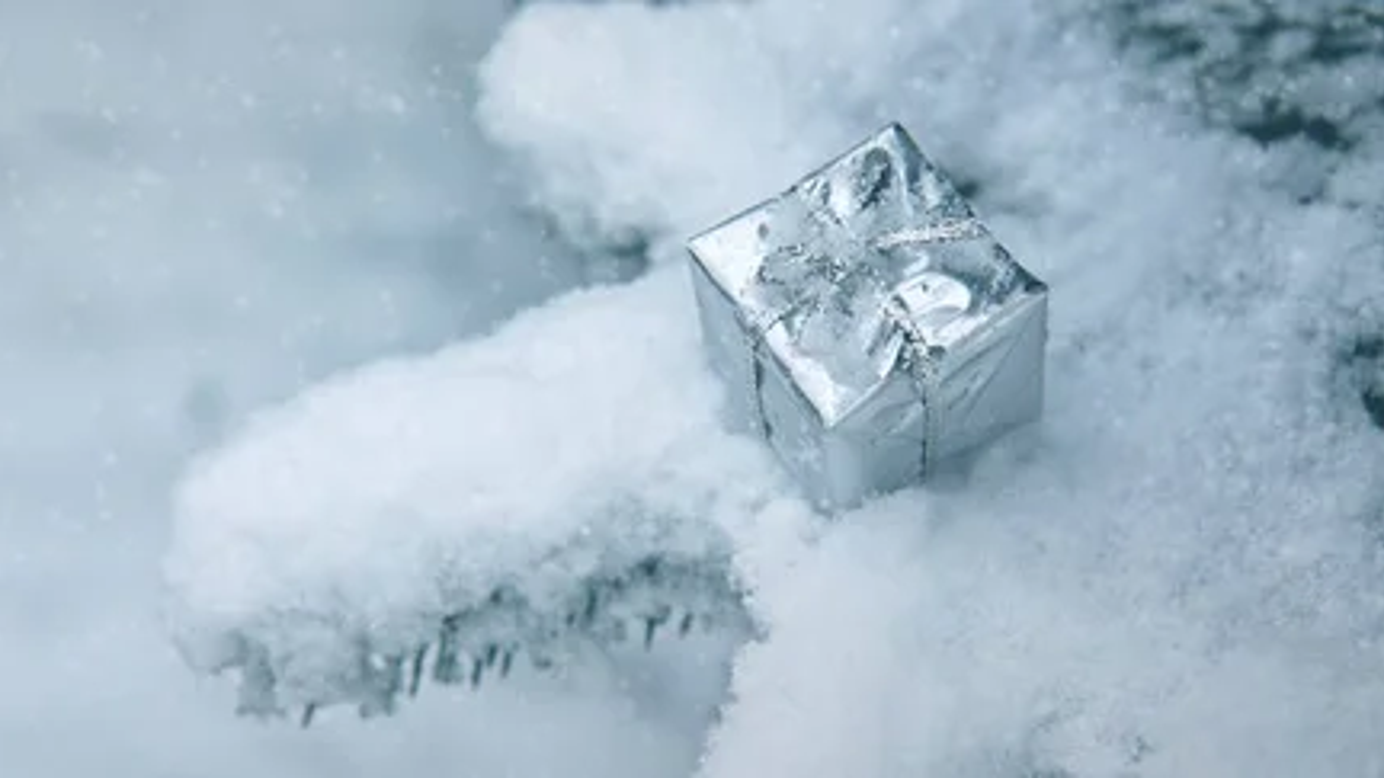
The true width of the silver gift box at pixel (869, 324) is 3.6 centimeters.
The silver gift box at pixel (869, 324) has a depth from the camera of 27.1 centimeters.
